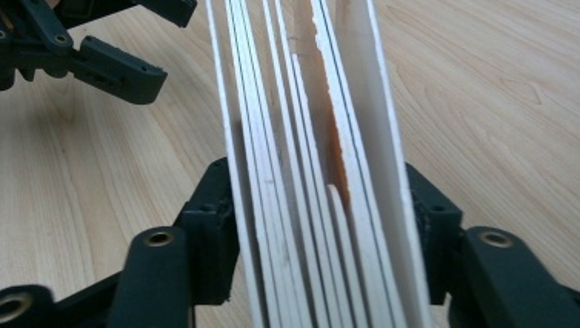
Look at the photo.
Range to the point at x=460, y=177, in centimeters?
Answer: Approx. 20.1 centimeters
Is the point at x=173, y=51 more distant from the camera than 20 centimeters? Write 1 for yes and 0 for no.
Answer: 1
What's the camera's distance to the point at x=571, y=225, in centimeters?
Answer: Approx. 18.0 centimeters
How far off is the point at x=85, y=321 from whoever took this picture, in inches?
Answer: Approx. 2.3 inches
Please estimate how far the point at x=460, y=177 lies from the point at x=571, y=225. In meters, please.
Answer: Approx. 0.057 meters
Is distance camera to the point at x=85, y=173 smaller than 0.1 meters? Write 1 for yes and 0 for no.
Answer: 0
